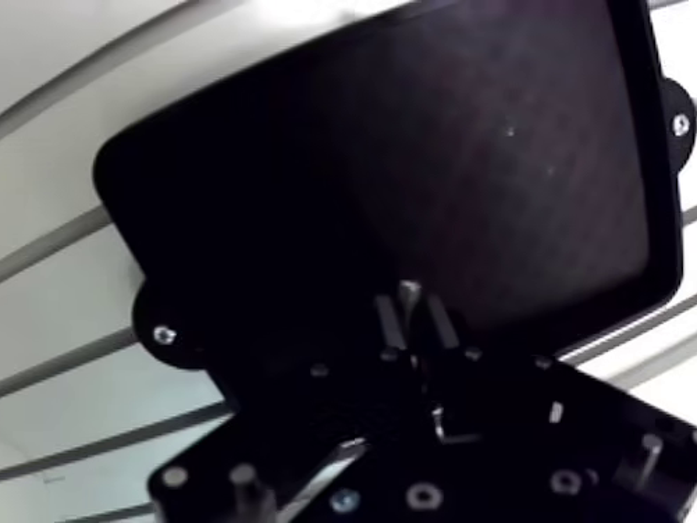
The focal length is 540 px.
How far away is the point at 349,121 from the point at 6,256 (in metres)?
0.14

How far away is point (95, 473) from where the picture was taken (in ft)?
0.79

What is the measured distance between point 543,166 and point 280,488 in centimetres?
14.4

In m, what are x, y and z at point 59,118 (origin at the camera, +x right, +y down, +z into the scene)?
(-0.101, -0.051, 0.164)

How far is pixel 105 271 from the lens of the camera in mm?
192

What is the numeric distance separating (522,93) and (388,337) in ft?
0.32

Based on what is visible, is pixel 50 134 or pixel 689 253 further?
pixel 689 253

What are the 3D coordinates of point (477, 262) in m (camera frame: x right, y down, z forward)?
(0.049, 0.000, 0.200)

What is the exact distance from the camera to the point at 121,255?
7.47 inches

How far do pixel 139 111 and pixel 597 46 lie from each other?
6.48 inches

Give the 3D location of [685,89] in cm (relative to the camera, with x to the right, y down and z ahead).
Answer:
(13.6, -6.9, 17.5)

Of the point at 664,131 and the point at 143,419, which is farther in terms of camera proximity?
the point at 143,419

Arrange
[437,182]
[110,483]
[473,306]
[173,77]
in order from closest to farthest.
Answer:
[173,77] < [437,182] < [473,306] < [110,483]

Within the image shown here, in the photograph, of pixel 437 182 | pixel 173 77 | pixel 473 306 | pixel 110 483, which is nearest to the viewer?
pixel 173 77

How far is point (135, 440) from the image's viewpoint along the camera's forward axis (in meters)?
0.23

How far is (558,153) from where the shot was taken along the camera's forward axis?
0.608ft

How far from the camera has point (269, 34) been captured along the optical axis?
0.16 m

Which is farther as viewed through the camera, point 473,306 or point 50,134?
point 473,306

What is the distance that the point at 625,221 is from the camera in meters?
0.20

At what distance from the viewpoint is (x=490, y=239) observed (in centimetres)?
19.7

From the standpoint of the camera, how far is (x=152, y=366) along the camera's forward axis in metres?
0.21

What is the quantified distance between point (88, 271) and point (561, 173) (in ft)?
0.61

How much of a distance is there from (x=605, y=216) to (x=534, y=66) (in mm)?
69
